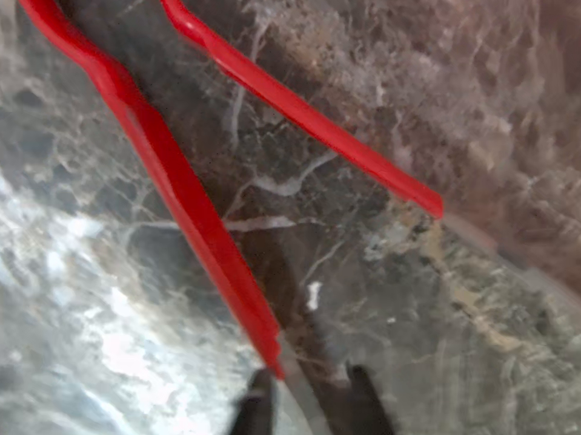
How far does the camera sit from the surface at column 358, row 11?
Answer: 11.7 cm
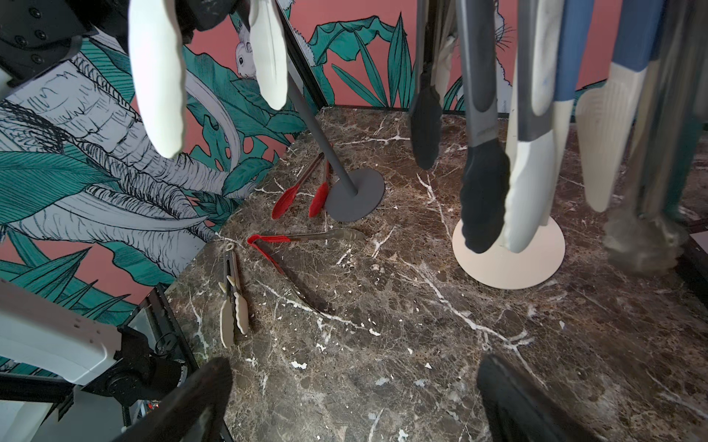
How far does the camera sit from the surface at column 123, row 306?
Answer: 65.1 cm
